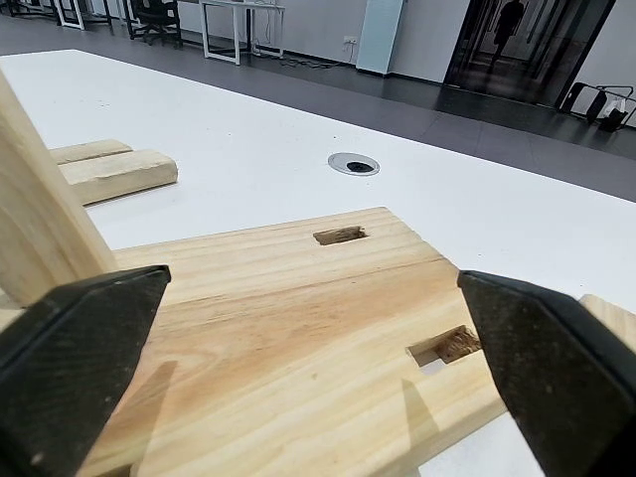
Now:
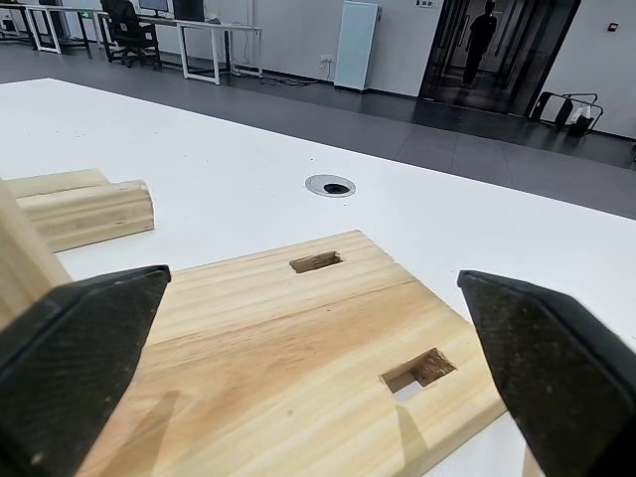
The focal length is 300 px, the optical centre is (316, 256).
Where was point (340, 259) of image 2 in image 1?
[365, 234]
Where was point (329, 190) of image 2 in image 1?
[352, 168]
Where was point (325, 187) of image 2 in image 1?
[348, 165]
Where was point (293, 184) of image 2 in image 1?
[315, 161]
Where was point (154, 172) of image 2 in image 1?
[177, 143]
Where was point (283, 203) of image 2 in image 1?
[305, 179]
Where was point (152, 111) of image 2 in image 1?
[175, 85]
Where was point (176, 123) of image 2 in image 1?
[198, 97]
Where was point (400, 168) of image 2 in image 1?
[426, 150]
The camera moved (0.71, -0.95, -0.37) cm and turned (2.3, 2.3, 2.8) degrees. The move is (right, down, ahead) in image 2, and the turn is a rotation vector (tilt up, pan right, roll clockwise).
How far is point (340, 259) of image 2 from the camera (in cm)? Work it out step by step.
In image 1: (365, 234)
Lens distortion: small
Without the rotation = (365, 234) rotated by (-2.3, -2.3, -2.8) degrees = (352, 244)
Parallax in y = 244 − 259 = -15 px
Pixels from centre = 244 − 256 = -12 px
Depth = (focal length × move down − pixels from centre × move ahead) / parallax = (300 × (-0.95) − (-12) × (-0.37)) / (-15) = (-285 − 4.44) / (-15) = -289.44 / (-15) = 19.3 cm
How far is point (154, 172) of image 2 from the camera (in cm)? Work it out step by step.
In image 1: (177, 143)
Lens distortion: small
Without the rotation = (177, 143) rotated by (-2.3, -2.3, -2.8) degrees = (159, 162)
Parallax in y = 162 − 172 = -10 px
Pixels from centre = 162 − 256 = -94 px
Depth = (focal length × move down − pixels from centre × move ahead) / parallax = (300 × (-0.95) − (-94) × (-0.37)) / (-10) = (-285 − 34.78) / (-10) = -319.78 / (-10) = 32.0 cm
